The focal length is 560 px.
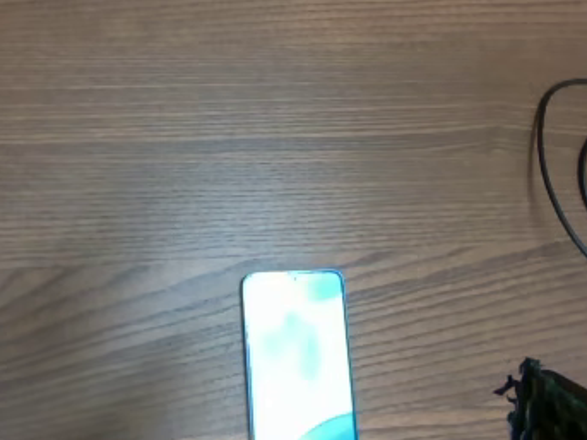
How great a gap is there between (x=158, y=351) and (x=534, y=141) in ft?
1.176

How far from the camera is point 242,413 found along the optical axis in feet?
1.272

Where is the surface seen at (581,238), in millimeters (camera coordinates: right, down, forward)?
(242, 15, 488)

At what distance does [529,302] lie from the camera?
1.518 ft

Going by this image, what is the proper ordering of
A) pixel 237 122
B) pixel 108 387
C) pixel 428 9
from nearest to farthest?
pixel 108 387
pixel 237 122
pixel 428 9

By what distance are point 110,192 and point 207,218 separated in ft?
0.237

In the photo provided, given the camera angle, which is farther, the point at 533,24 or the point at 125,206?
the point at 533,24

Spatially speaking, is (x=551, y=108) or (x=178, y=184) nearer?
(x=178, y=184)

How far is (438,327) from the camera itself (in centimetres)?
43.8

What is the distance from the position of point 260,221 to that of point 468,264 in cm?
17.0

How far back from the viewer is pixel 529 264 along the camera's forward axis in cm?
46.9

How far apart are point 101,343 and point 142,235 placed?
7.8cm

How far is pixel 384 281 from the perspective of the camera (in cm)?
43.3

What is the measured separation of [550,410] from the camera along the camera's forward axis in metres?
0.092

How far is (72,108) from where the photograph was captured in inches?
15.49

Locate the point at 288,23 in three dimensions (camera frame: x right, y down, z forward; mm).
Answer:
(-5, -162, 452)

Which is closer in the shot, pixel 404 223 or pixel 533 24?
pixel 404 223

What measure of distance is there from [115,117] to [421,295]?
0.268 metres

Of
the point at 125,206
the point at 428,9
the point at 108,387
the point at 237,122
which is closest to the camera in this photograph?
the point at 108,387

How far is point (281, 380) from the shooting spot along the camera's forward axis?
1.280 feet

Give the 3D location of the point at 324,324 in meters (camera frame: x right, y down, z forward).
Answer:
(0.021, 0.074, 0.404)

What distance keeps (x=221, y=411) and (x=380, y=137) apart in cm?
24.2

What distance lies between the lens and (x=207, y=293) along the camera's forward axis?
0.396 meters
